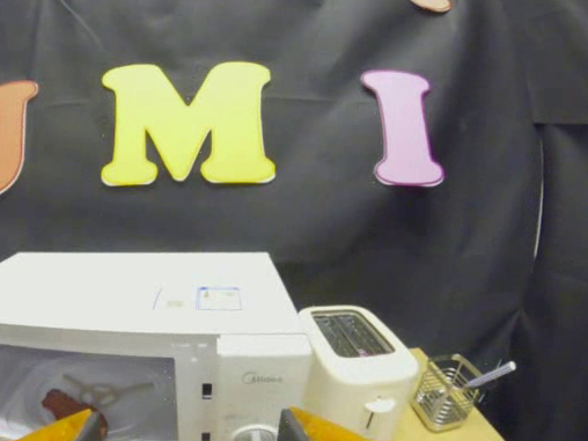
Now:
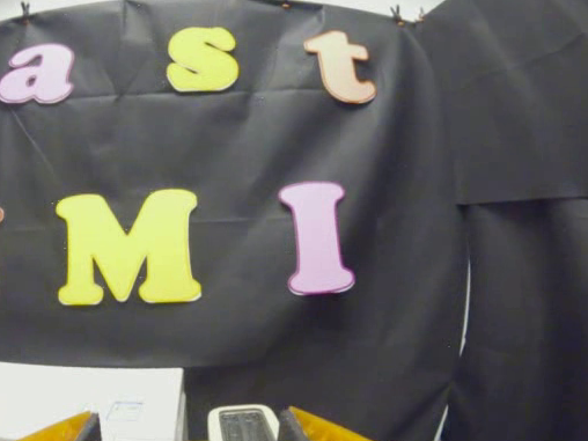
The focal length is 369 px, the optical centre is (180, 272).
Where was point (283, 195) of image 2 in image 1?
[366, 79]
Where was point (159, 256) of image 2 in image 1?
[226, 130]
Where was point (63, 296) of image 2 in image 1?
[107, 176]
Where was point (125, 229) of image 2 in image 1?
[186, 100]
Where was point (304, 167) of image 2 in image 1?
[386, 58]
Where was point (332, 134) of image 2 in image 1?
[412, 34]
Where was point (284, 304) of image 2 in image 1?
[369, 194]
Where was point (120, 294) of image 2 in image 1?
[179, 172]
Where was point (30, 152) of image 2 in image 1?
[73, 26]
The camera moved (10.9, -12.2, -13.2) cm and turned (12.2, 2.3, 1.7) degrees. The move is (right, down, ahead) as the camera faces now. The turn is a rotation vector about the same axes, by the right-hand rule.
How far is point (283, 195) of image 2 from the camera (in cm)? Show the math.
Match in image 1: (366, 79)
Lens distortion: too large to triangulate
Estimated depth ≈ 86.1 cm
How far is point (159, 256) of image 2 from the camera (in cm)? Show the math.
Match in image 1: (226, 130)
Lens distortion: too large to triangulate
Estimated depth ≈ 90.2 cm
